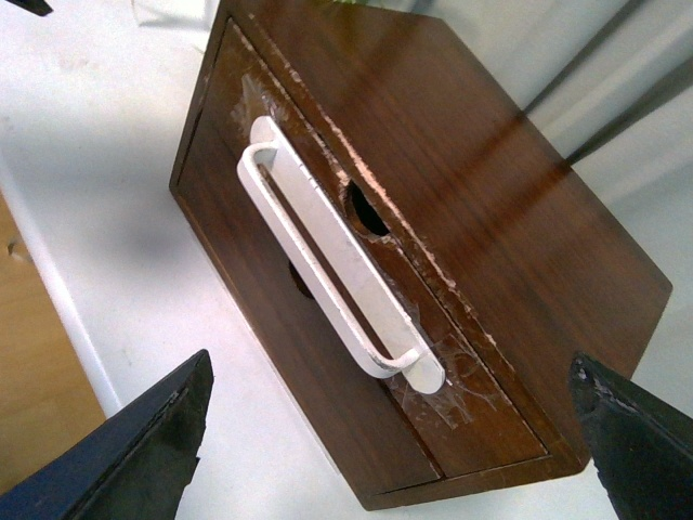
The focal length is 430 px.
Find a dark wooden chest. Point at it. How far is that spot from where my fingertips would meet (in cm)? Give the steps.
Where the fingertips would meet: at (380, 361), depth ≈ 10.0 cm
Dark wooden chest: at (487, 195), depth ≈ 30.4 cm
Ahead = object depth - fingertip depth = 30.4 - 10.0 = 20.4 cm
Right of the fingertips ≈ 9.2 cm
Down from the fingertips ≈ -7.2 cm
Total distance = sqrt(ahead^2 + right^2 + down^2) = sqrt(20.4^2 + 9.2^2 + (-7.2)^2) = 23.5 cm
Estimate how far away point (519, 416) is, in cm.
22.1
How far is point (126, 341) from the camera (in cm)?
34.2
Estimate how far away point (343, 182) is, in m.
0.263
